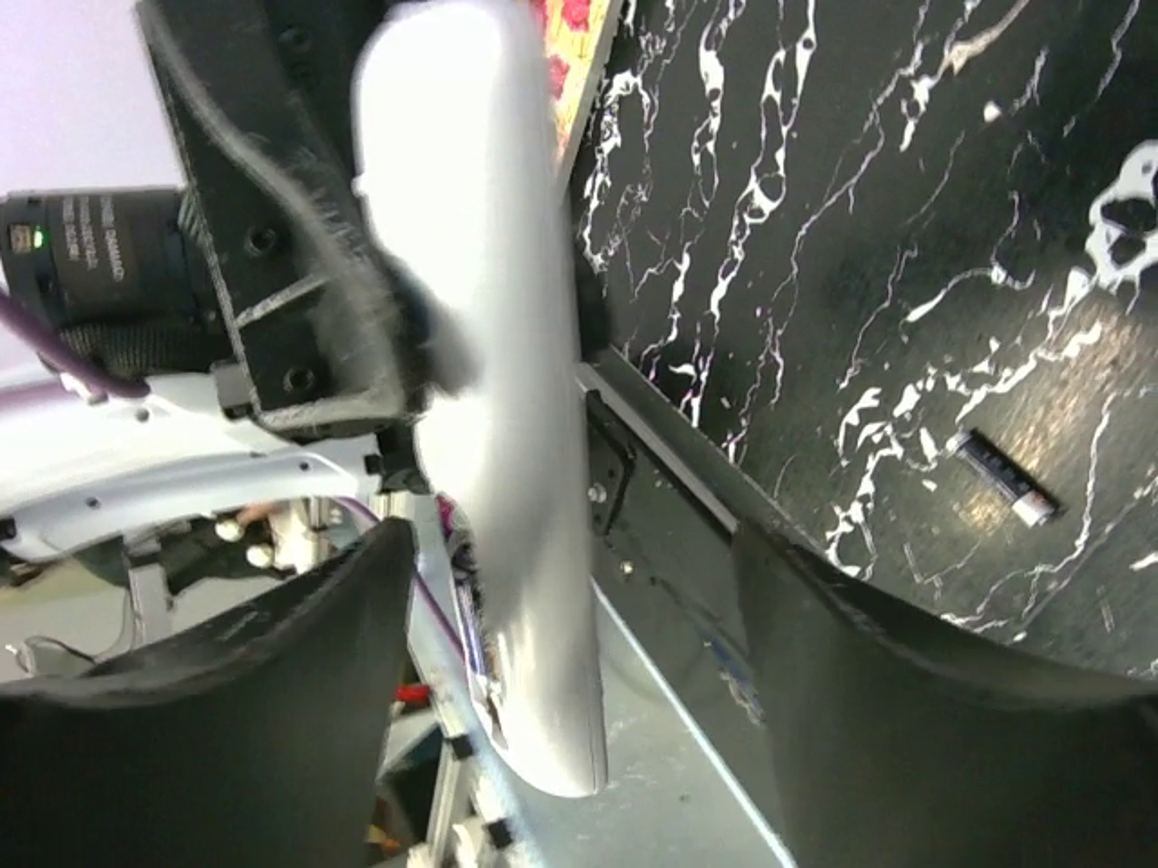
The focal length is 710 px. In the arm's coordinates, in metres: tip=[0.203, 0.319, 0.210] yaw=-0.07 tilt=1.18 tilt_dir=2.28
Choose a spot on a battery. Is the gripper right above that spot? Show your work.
Battery: at (1032, 501)
Spot straight below the gripper: (1060, 451)
Gap right in the image ≈ -0.006 m
Gap up in the image ≈ -0.019 m
Image right, in the arm's axes = (cos(yaw), sin(yaw)) = (cos(-0.07), sin(-0.07)) = (0.998, -0.070)
Image up, in the arm's axes = (-sin(yaw), cos(yaw)) = (0.070, 0.998)
Move = gap right · image right + gap up · image up = -0.006 · (0.998, -0.070) + (-0.019) · (0.070, 0.998) = (-0.007, -0.019) m
Goal = tip + move = (0.203, 0.319) + (-0.007, -0.019) = (0.196, 0.300) m
Distance to move = √((-0.007)² + (-0.019)²) = 0.02025 m
Lined up (within 0.02 m)? 0.02025 ≥ 0.02, so no
